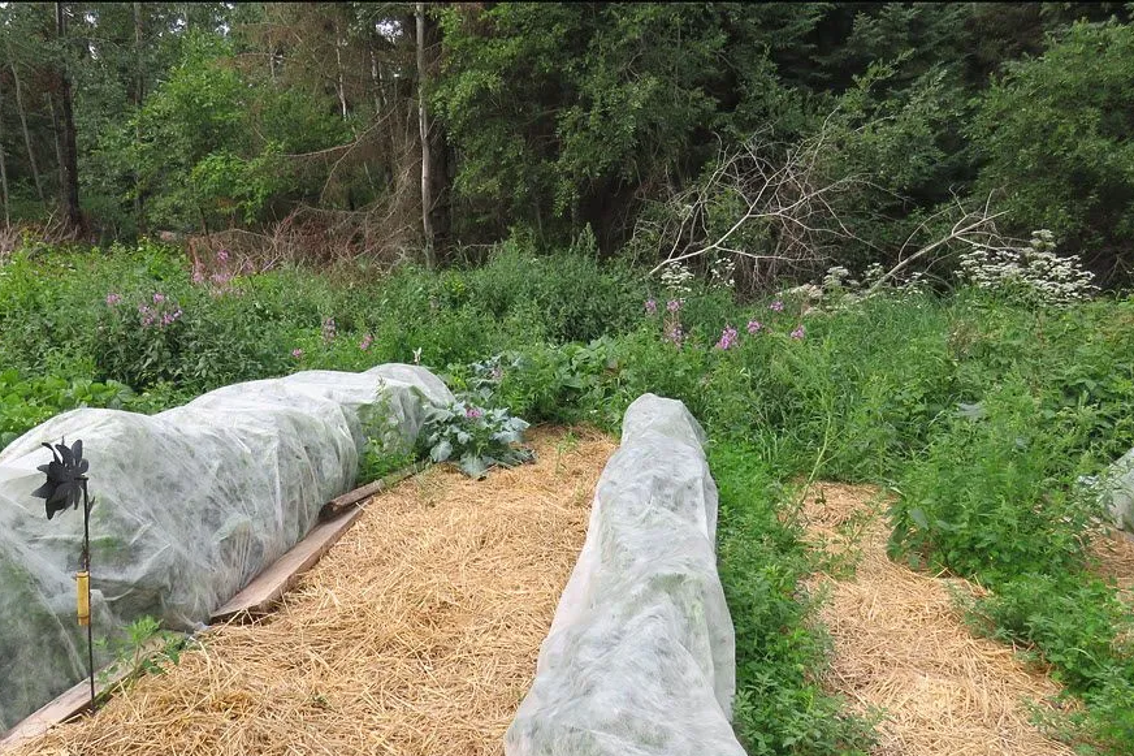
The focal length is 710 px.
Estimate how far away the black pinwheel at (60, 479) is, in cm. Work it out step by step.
Edges: (63, 441), (48, 519)
True size ≈ 20.5 cm
Size in the image = sqrt((63 - 48)^2 + (519 - 441)^2) = 79 px
Depth = focal length * true size / size in the image = 710 * 20.5 / 79 = 184.2 cm
